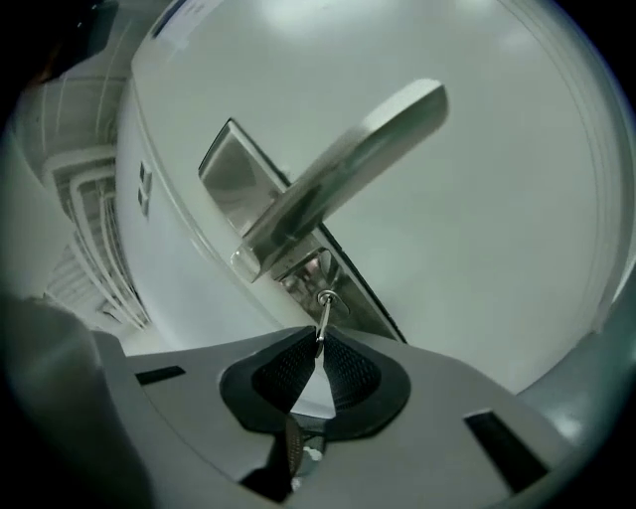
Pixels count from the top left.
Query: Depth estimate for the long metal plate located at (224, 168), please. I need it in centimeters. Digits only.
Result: 11.0
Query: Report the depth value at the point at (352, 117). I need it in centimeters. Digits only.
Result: 8.5
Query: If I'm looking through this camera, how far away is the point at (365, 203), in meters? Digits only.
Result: 0.107
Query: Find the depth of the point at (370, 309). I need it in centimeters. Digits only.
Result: 12.8
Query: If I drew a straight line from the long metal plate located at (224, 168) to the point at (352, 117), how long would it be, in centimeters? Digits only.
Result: 11.4
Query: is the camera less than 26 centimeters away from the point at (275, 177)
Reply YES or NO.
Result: YES
